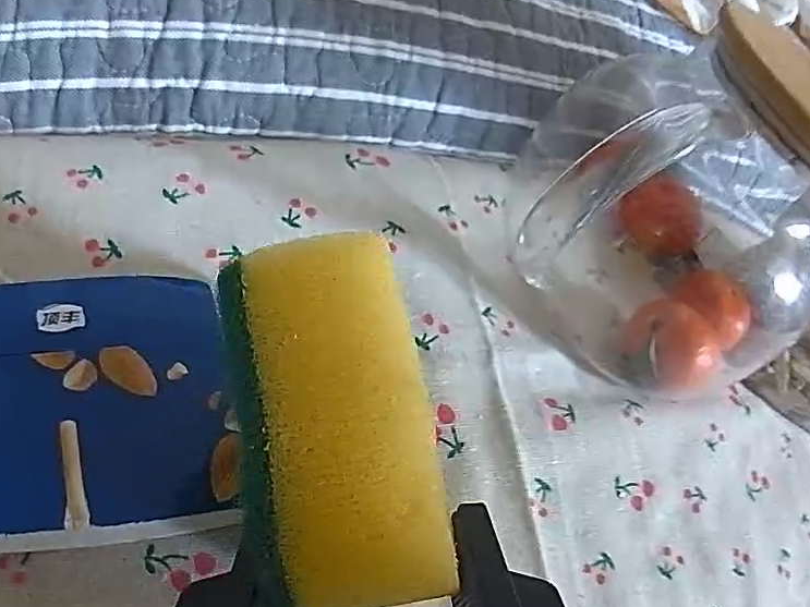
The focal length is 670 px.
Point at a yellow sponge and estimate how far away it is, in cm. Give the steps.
Pixel: (341, 476)
Opposite edges: (244, 438), (431, 409)
Size in pixels = sqrt((431 - 244)^2 + (438 - 409)^2) = 189 px
Actual size ≈ 2.6 cm
Distance = focal length * actual size / size in pixels = 670 * 2.6 / 189 = 9.2 cm
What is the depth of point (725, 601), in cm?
21.3
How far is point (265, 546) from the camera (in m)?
0.09
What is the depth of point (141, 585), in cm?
15.6
